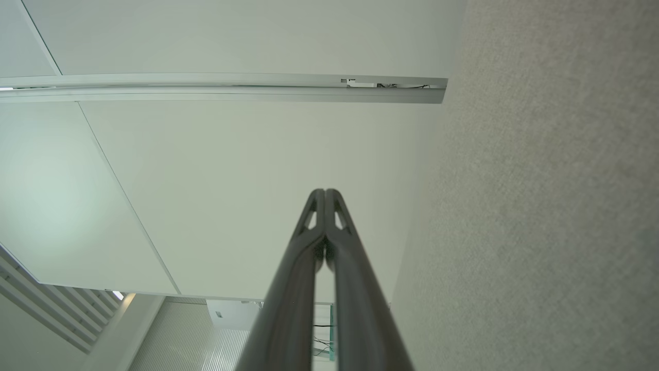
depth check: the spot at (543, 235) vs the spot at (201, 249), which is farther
The spot at (201, 249)
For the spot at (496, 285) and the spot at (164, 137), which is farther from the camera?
The spot at (164, 137)
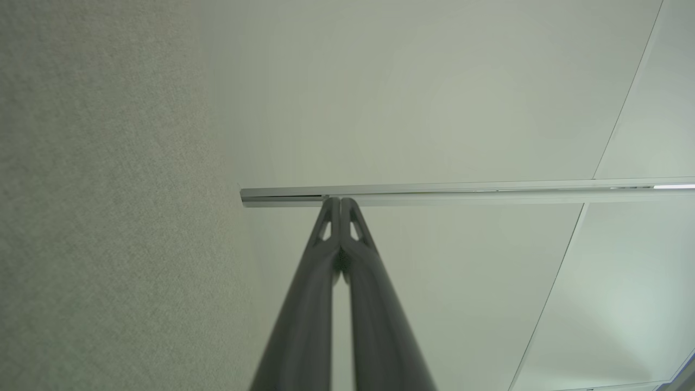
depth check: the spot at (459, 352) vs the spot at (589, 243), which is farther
The spot at (459, 352)
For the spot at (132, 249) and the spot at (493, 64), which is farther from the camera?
The spot at (493, 64)
